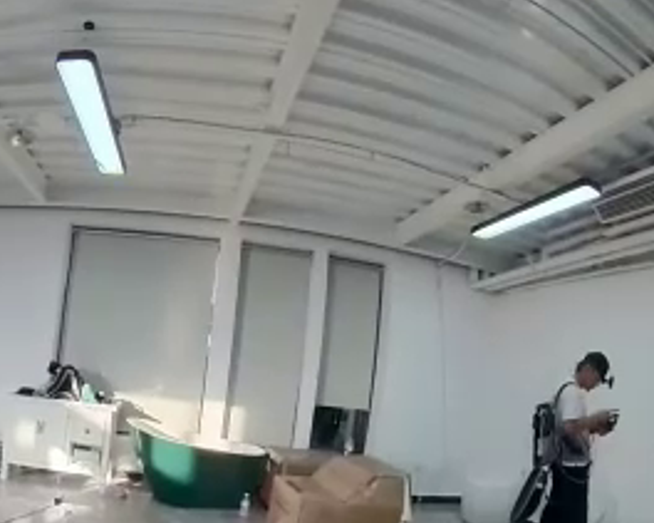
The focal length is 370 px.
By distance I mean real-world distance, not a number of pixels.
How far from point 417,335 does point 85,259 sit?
3.73m

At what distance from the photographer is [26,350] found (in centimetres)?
272.3

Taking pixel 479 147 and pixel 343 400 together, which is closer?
pixel 479 147

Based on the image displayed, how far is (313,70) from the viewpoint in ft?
7.51

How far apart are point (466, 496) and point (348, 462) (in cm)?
173.8

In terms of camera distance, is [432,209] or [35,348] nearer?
[35,348]

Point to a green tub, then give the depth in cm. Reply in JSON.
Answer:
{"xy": [204, 464], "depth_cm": 261.7}

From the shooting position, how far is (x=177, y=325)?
3.50 meters

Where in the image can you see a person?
[568,469]

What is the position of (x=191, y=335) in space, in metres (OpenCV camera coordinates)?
(-1.308, 0.715, 3.541)

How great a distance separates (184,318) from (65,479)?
2.01m

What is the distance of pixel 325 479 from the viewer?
256.7cm

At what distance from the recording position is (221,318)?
3663 mm

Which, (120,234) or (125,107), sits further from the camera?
(120,234)

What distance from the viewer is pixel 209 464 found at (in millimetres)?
2636

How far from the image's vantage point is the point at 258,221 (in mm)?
3890

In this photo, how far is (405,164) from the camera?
3.21m

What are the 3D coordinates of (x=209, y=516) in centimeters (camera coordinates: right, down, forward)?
(-79.9, 202.4, 244.7)

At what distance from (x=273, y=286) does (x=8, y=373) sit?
291.4 cm
